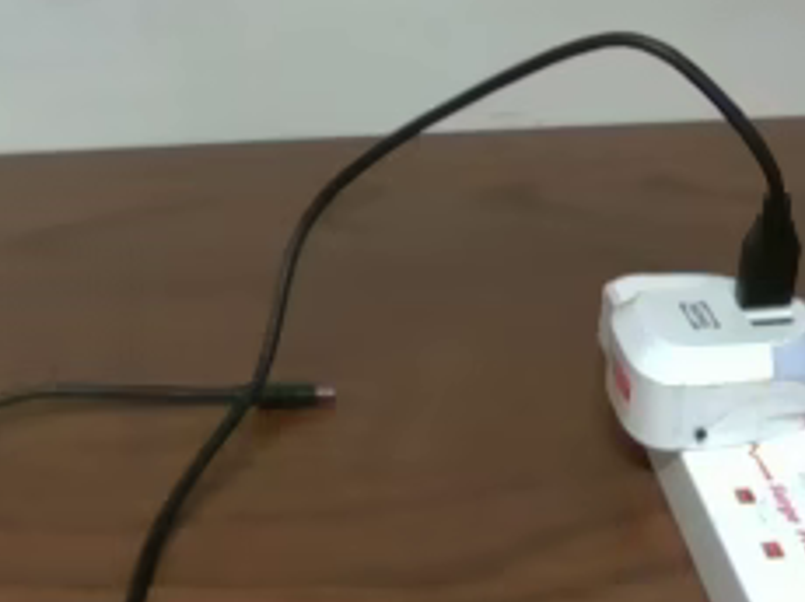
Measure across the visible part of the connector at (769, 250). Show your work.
True size ~ 3.6 cm
Edges: (763, 304), (777, 193)
Size in pixels = sqrt((777 - 763)**2 + (304 - 193)**2) = 112 px
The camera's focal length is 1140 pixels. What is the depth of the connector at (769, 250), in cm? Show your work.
Depth = focal length * true size / size in pixels = 1140 * 3.6 / 112 = 36.6 cm
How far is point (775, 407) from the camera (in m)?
0.344
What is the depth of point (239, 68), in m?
0.589
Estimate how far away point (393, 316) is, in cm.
46.1
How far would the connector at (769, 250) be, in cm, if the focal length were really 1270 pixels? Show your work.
Depth = focal length * true size / size in pixels = 1270 * 3.6 / 112 = 40.8 cm
